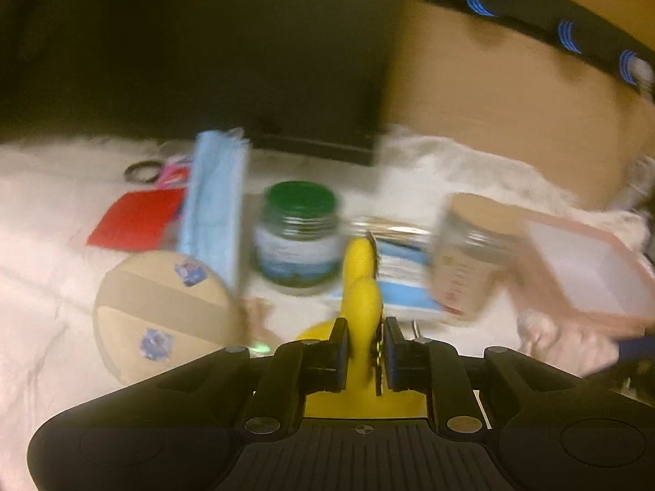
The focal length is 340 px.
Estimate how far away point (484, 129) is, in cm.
47.6
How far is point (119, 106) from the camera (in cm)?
32.4
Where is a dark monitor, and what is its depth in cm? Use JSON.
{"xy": [128, 38], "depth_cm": 28.3}
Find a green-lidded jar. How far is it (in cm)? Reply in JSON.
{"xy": [297, 232], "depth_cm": 26.6}
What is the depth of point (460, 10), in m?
0.39
